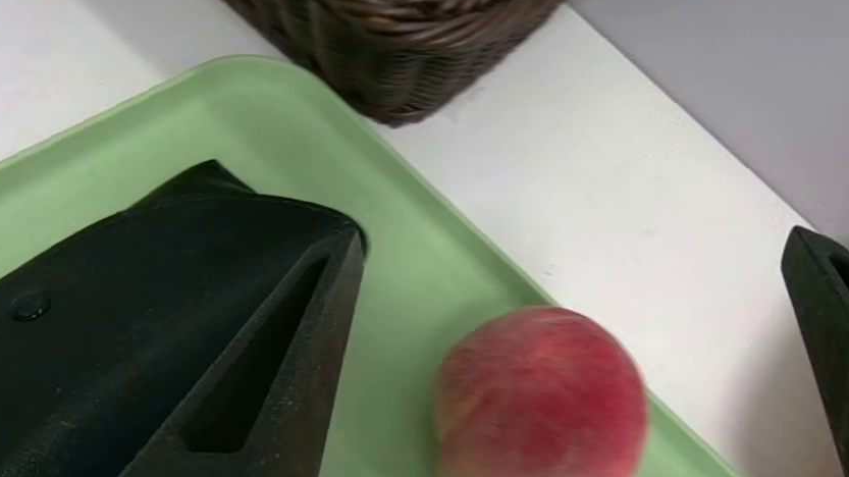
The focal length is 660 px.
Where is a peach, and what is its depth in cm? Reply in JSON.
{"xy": [541, 410], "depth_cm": 18.5}
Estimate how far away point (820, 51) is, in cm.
31.2
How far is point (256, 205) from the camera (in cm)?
22.0
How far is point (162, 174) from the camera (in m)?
0.25
